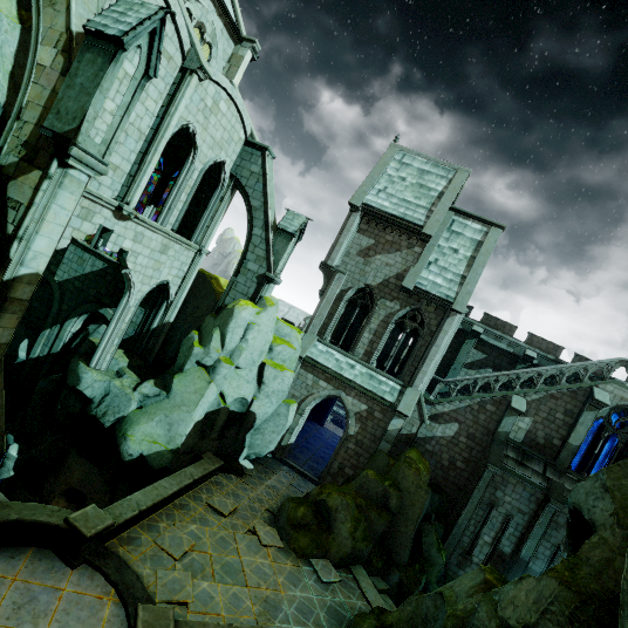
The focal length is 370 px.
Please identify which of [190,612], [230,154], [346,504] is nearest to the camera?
[190,612]

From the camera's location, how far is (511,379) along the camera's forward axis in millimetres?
21283

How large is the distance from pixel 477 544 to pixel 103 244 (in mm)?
23220

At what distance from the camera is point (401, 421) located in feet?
68.3

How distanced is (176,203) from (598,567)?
60.1 feet

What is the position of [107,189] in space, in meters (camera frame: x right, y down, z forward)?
(-7.84, -4.72, 14.01)

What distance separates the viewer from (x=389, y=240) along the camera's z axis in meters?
23.2

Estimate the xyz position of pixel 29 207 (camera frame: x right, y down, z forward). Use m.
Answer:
(-5.93, -2.21, 7.67)

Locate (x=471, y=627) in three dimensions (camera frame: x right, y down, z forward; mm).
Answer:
(3150, 6289, 7555)

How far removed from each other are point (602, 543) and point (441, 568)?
531 inches

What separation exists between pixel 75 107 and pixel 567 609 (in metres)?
12.8

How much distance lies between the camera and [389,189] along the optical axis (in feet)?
78.6

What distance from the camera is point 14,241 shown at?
7.53 meters

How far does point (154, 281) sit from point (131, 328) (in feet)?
13.4

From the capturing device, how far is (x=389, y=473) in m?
18.8

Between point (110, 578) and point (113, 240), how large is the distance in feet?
38.0

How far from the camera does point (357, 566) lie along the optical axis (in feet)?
51.8

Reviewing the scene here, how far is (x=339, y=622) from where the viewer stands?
489 inches

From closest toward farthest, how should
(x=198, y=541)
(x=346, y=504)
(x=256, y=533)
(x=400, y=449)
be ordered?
(x=198, y=541) → (x=256, y=533) → (x=346, y=504) → (x=400, y=449)

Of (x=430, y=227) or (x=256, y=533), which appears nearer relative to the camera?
(x=256, y=533)

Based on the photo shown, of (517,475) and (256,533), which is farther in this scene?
(517,475)

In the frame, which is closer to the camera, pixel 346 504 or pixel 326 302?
pixel 346 504

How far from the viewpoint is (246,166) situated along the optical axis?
1981 centimetres
